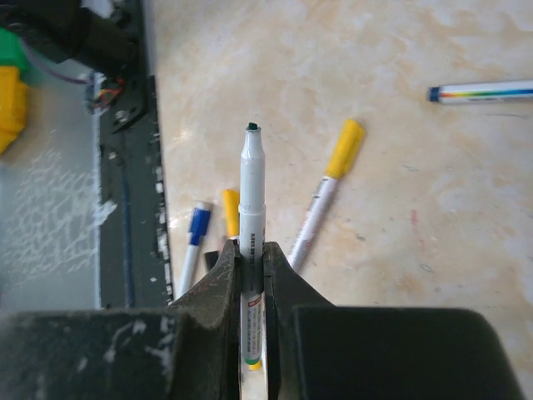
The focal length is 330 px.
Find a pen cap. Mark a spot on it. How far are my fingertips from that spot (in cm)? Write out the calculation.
Where the fingertips would meet: at (258, 247), depth ≈ 14.9 cm
Pen cap: at (352, 133), depth ≈ 22.0 cm
Ahead = object depth - fingertip depth = 22.0 - 14.9 = 7.1 cm
Right of the fingertips ≈ 6.2 cm
Down from the fingertips ≈ -6.7 cm
Distance = sqrt(ahead^2 + right^2 + down^2) = sqrt(7.1^2 + 6.2^2 + (-6.7)^2) = 11.6 cm
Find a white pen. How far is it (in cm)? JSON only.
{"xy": [252, 210], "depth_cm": 11.8}
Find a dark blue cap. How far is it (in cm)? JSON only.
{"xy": [434, 93], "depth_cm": 19.3}
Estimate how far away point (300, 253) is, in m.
0.229
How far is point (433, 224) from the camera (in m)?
0.191
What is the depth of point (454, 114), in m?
0.193
